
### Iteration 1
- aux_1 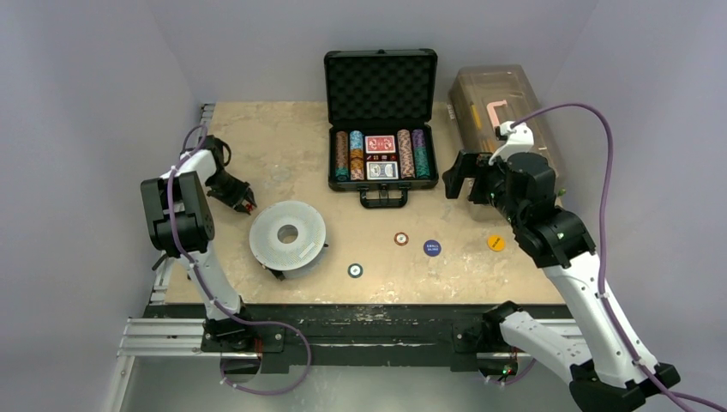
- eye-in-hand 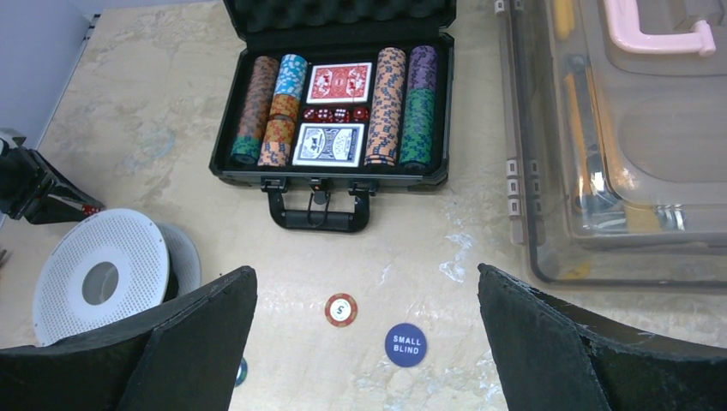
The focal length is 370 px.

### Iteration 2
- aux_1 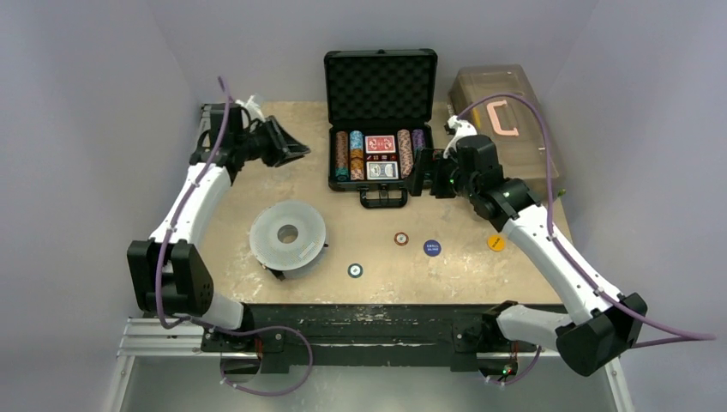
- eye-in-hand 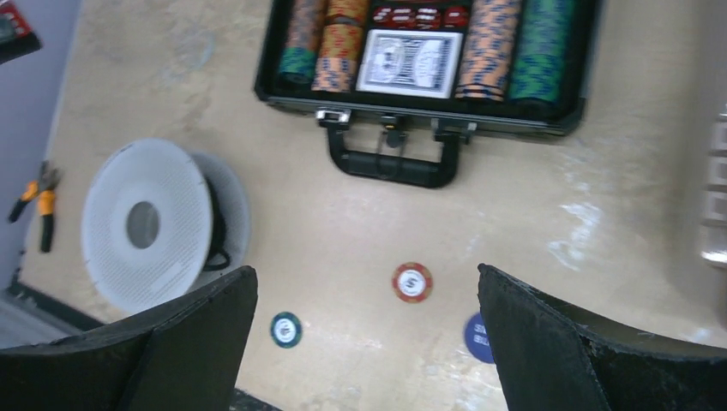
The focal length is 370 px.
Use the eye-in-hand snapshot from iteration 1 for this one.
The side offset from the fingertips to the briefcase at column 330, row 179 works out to 5 cm left.
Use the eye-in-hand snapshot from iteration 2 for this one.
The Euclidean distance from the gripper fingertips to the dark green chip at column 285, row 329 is 31 cm.
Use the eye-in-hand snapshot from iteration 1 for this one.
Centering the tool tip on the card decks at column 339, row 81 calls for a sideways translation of 4 cm left.
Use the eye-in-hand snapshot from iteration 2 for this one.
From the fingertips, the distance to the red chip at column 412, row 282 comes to 23 cm.
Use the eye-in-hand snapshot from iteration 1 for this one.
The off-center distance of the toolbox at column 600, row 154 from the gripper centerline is 15 cm right.
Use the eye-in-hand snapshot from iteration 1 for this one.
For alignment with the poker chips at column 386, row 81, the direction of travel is right.
